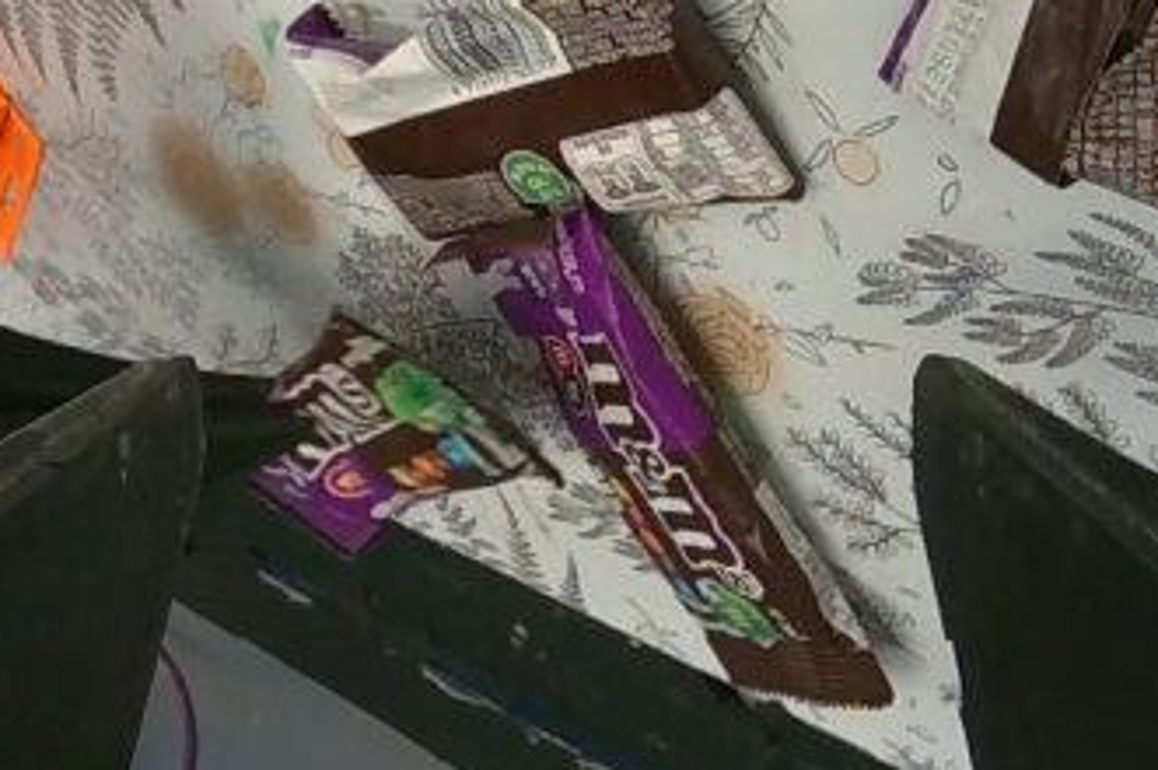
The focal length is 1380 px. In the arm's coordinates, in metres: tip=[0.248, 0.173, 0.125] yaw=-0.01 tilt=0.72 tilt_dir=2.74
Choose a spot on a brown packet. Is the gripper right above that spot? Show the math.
Brown packet: at (568, 85)
Where the gripper would land: (934, 67)
Offset right in the image ≈ -0.075 m
Offset up in the image ≈ -0.033 m
Image right, in the arm's axes = (cos(yaw), sin(yaw)) = (cos(-0.01), sin(-0.01)) = (1.000, -0.010)
Image up, in the arm's axes = (-sin(yaw), cos(yaw)) = (0.010, 1.000)
Move = offset right * image right + offset up * image up = -0.075 * (1.000, -0.010) + (-0.033) * (0.010, 1.000) = (-0.075, -0.032) m
New position = tip + move = (0.248, 0.173) + (-0.075, -0.032) = (0.173, 0.141) m
Distance to move = sqrt((-0.075)^2 + (-0.032)^2) = 0.082 m
Lined up (within 0.02 m)? 0.082 >= 0.02, so no
